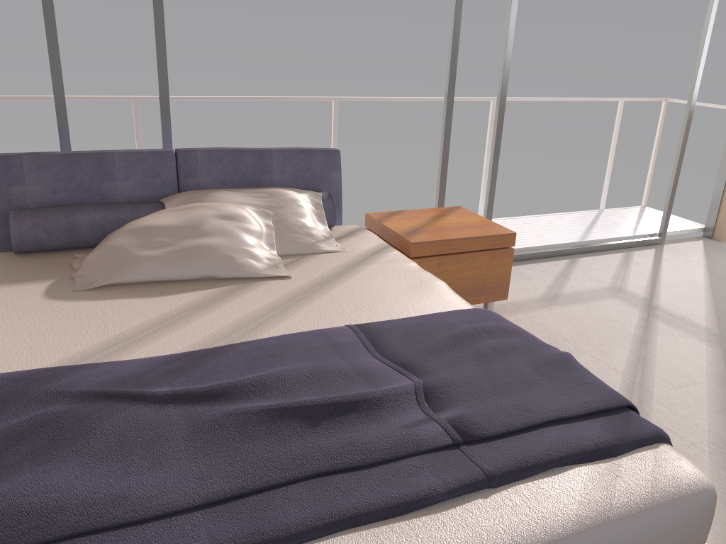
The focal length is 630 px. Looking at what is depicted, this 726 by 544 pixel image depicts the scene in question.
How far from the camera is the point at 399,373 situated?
181 centimetres

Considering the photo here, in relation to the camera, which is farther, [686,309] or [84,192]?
[686,309]

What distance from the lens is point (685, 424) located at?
2.70 m

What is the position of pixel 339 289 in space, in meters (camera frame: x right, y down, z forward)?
(-0.09, 0.07, 2.46)

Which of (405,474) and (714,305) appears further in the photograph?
(714,305)

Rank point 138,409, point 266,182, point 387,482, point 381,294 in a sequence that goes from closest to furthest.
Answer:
1. point 387,482
2. point 138,409
3. point 381,294
4. point 266,182

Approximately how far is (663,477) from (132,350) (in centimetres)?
151

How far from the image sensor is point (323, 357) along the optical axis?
189cm

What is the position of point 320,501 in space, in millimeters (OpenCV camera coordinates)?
(-89, 483, 1324)

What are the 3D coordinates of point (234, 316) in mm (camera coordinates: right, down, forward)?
(-448, 154, 2191)

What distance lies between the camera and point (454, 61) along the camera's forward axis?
12.6 ft

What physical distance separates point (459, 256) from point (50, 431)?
2.17 meters

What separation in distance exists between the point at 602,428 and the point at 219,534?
3.24 ft

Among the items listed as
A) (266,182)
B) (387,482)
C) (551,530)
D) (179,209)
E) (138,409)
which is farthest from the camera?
(266,182)

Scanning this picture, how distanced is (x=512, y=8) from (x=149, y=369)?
325cm

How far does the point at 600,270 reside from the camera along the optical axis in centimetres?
450

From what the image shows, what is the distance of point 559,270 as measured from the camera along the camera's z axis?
446 cm

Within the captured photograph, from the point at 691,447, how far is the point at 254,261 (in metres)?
1.93

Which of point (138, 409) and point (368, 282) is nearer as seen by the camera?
point (138, 409)

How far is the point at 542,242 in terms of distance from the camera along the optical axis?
4808mm

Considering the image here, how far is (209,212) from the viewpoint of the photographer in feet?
8.70

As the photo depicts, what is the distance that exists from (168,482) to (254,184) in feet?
6.59

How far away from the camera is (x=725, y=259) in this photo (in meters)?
4.85
